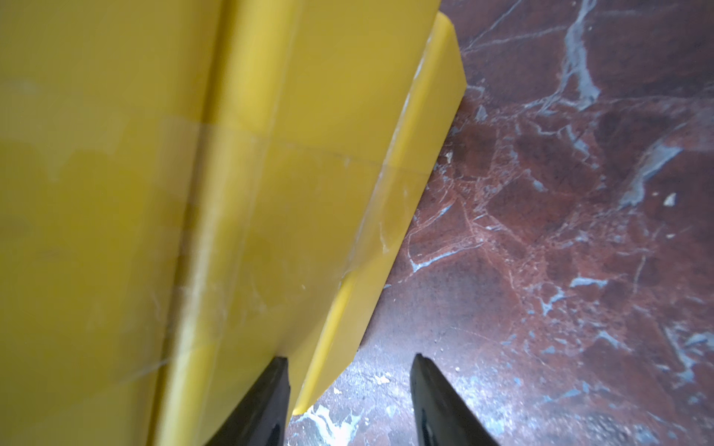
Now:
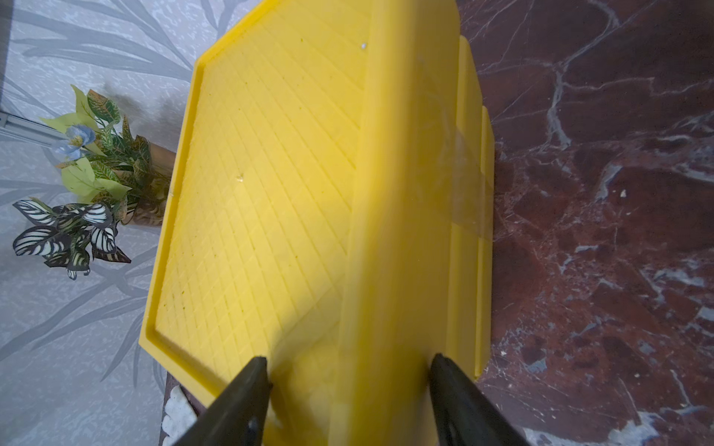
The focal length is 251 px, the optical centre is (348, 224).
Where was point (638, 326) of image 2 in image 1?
[643, 406]
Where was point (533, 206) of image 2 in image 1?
[518, 205]
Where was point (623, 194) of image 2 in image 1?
[669, 201]
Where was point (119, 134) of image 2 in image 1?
out of view
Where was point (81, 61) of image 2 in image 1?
out of view
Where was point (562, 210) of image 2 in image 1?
[561, 218]
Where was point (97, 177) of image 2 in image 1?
out of view
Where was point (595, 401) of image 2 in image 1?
out of view
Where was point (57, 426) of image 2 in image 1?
out of view
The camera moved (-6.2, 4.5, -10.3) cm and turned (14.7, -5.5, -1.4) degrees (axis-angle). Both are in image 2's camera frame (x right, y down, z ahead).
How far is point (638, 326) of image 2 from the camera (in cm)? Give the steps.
Match in image 1: (643, 406)
Lens distortion: small, but non-square pixels can throw off triangulation
Depth ≈ 18.8 cm
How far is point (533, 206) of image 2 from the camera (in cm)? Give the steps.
Match in image 1: (518, 205)
Lens distortion: small
Without the rotation = (518, 205) rotated by (-14.7, 5.5, 1.4) degrees = (559, 276)
Parallax in y = 276 − 206 = 70 px
Pixels from centre = 276 − 224 = 52 px
Depth = (focal length × move down − pixels from centre × move ahead) ÷ parallax = (251 × 4.5 − 52 × (-10.3)) ÷ 70 = (1129.5 − (-535.6)) ÷ 70 = 1665.1 ÷ 70 = 23.8 cm
